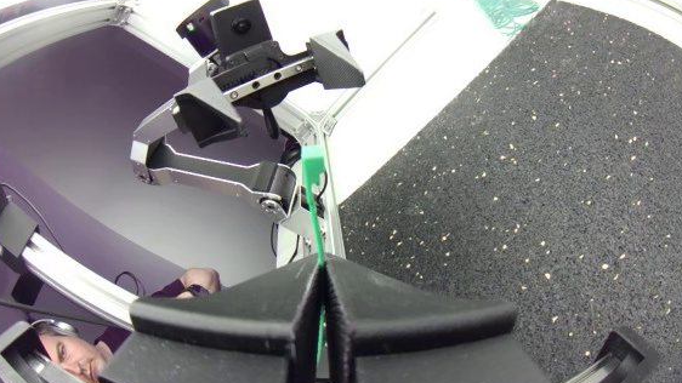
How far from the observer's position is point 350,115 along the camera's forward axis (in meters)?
0.739

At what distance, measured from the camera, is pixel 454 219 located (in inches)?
12.19

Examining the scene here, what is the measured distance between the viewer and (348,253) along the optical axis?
43.4cm

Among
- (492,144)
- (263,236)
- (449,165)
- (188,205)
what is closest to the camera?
(492,144)

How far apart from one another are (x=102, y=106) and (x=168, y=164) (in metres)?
1.787

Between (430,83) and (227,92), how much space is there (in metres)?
0.431

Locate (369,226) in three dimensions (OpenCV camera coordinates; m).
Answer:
(0.045, 0.054, 0.429)

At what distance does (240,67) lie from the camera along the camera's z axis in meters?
0.204

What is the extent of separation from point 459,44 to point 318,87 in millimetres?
423

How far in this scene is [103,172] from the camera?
1158mm

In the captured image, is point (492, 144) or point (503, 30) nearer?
point (492, 144)

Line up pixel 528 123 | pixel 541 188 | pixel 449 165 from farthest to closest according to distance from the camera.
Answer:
1. pixel 449 165
2. pixel 528 123
3. pixel 541 188

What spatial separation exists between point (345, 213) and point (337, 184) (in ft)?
0.361

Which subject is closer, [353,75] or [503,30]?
[353,75]

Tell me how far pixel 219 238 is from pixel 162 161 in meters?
1.303

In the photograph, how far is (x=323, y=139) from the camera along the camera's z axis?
0.730m

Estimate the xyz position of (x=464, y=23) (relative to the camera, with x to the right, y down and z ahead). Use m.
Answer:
(0.288, -0.381, 0.501)

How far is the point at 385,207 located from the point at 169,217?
4.737ft

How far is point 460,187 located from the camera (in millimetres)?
325

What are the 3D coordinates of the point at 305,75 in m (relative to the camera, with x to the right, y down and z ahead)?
(-0.030, -0.099, 0.219)

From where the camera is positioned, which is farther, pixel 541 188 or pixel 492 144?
pixel 492 144

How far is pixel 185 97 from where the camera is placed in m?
0.179

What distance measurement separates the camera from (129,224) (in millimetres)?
1148
